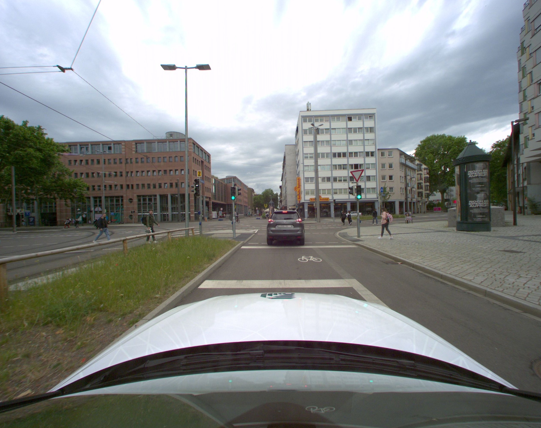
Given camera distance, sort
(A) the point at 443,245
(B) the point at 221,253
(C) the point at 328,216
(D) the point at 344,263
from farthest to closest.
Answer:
(C) the point at 328,216 > (A) the point at 443,245 > (B) the point at 221,253 > (D) the point at 344,263

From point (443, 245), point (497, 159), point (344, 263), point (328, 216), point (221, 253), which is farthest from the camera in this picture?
point (497, 159)

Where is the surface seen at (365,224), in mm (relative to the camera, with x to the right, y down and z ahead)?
(10934, 1222, 23627)

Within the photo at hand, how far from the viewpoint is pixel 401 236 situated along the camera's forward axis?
11668 mm

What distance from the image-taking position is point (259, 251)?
340 inches

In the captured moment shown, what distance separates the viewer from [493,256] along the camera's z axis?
249 inches

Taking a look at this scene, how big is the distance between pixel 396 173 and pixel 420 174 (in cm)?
1907

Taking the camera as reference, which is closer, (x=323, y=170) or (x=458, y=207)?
(x=458, y=207)

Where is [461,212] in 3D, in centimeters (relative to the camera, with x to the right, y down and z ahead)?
(1171, -6, 1256)

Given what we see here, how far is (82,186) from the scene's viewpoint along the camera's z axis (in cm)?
4199

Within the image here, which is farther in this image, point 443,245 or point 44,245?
point 44,245

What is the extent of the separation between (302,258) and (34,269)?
27.1 ft

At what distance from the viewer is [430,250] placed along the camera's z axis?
24.5 ft

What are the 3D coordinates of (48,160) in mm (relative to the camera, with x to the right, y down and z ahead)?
(-32237, -7683, 31063)

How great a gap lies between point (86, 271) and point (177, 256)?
6.35 feet

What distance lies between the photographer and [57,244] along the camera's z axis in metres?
13.5

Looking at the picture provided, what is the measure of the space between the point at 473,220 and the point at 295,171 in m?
52.8

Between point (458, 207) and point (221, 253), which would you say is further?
point (458, 207)

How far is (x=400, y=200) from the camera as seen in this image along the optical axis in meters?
48.8

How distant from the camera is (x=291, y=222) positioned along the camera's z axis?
30.2ft

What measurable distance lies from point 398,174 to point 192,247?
5349cm

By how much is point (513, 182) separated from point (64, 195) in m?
64.0

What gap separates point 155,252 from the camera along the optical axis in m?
5.87
